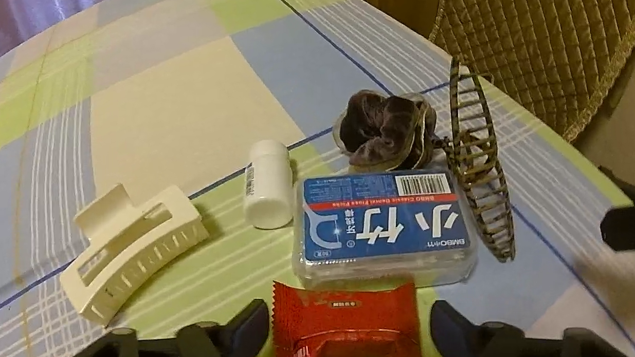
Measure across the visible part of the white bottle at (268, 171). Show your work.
True span ≈ 5.2 cm
Opposite edges: (268, 139), (268, 229)
Span in pixels = 229 − 139 = 90 px
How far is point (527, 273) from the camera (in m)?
0.192
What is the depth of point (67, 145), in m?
0.245
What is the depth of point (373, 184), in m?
0.188
